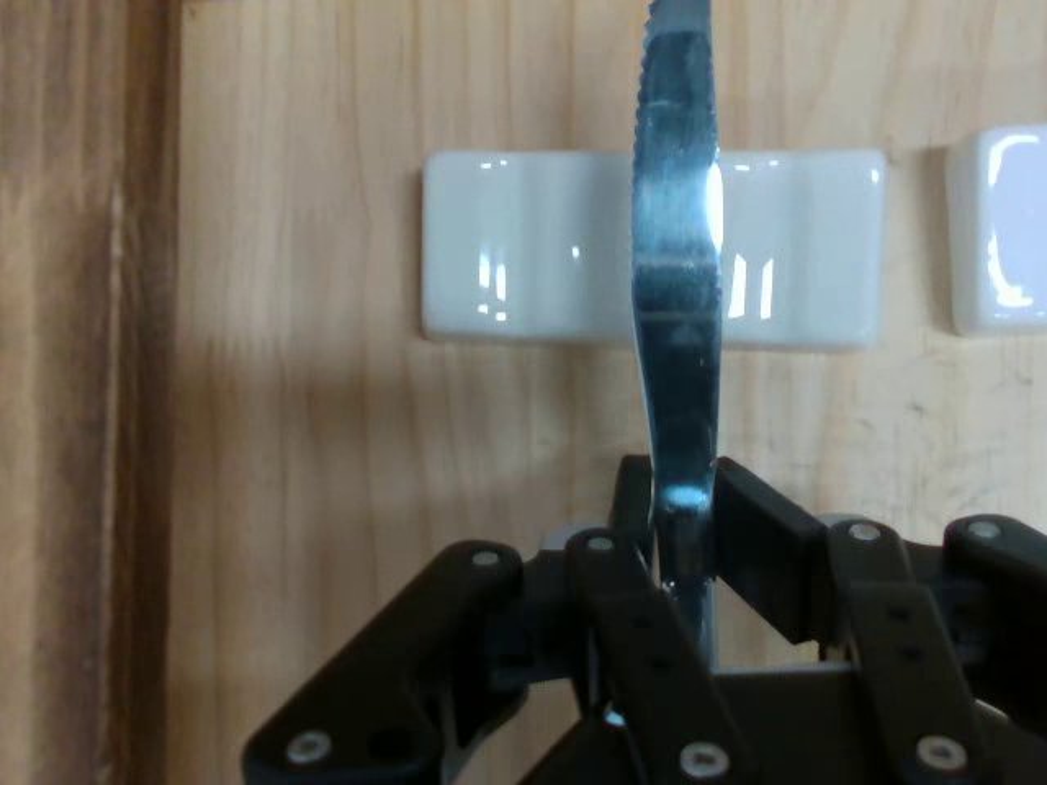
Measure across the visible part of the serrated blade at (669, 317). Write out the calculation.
Real size ≈ 1.3 cm
Edges: (635, 317), (720, 317)
Apparent size = 720 − 635 = 85 px
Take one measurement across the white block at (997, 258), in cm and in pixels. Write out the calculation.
Real size ≈ 4.3 cm
Edges: (997, 130), (997, 332)
Apparent size = 332 − 130 = 202 px
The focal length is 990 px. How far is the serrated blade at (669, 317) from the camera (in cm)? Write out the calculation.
Distance = focal length × real size / apparent size = 990 × 1.3 / 85 = 15.1 cm
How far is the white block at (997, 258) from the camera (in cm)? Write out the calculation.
Distance = focal length × real size / apparent size = 990 × 4.3 / 202 = 21.1 cm
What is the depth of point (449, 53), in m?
0.25
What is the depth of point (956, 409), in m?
0.23
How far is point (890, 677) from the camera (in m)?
0.10
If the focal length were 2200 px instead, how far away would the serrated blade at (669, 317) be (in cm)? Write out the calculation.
Distance = focal length × real size / apparent size = 2200 × 1.3 / 85 = 33.6 cm
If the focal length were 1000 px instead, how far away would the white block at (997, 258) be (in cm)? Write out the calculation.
Distance = focal length × real size / apparent size = 1000 × 4.3 / 202 = 21.3 cm
